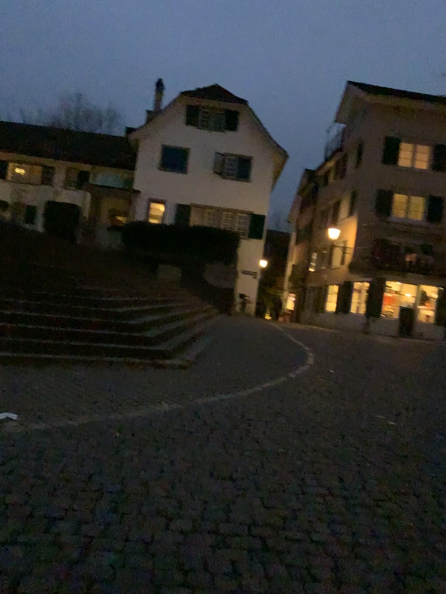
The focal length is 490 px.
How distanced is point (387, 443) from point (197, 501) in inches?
94.4

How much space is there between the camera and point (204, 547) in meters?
2.44

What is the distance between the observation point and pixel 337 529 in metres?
2.81

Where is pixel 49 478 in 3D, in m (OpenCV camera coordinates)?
(-1.08, 1.17, 3.07)

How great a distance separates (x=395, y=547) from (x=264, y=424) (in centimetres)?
229

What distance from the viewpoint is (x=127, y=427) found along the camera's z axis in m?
4.39

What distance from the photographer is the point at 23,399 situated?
4.81 m

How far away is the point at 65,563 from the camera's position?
2168 mm

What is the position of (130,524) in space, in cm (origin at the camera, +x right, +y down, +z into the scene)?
(-48, 123, 260)

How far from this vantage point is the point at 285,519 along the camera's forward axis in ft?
9.40

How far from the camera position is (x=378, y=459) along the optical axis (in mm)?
4172

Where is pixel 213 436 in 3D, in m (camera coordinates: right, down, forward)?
(-0.08, 1.29, 4.38)

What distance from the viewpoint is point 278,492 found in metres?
3.26

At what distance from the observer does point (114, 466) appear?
340cm
